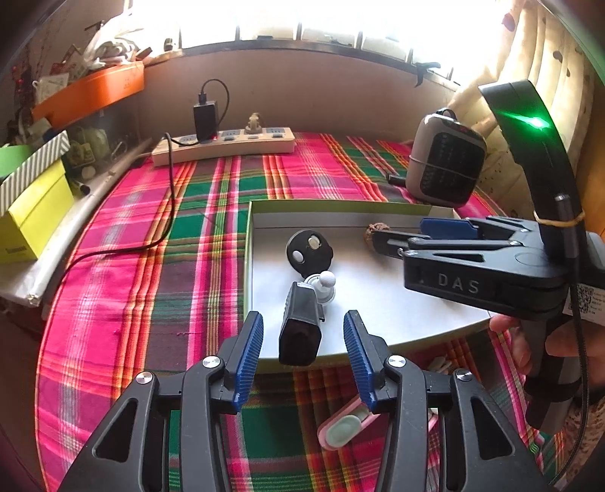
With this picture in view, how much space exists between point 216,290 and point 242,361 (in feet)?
0.377

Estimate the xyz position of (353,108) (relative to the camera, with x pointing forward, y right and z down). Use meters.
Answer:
(0.468, 0.122, -0.357)

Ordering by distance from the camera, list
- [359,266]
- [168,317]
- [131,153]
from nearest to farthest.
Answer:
[168,317]
[359,266]
[131,153]

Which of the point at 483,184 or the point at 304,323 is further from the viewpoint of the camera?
the point at 483,184

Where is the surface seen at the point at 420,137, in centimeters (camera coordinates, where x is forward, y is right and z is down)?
(25.3, 15.8, -16.0)

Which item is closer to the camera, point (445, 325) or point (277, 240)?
point (445, 325)

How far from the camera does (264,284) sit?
0.189 m

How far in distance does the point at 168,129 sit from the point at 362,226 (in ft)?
1.704

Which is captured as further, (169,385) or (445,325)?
(445,325)

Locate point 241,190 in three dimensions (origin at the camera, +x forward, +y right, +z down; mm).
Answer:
(281, -77, -85)

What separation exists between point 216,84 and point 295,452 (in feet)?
2.015

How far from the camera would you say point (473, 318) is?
0.180m

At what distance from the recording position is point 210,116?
313 mm

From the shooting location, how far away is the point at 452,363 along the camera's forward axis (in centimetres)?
15.2

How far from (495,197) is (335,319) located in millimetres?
774

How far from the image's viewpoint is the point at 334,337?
16.4cm

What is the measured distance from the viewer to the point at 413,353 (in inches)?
6.21

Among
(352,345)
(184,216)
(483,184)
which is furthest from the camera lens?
(483,184)

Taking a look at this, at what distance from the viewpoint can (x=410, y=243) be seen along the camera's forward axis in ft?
0.412

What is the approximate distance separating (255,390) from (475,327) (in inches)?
7.07

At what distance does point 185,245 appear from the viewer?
0.211 metres

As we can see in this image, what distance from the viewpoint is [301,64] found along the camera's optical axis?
15.15 inches

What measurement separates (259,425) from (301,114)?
567 millimetres
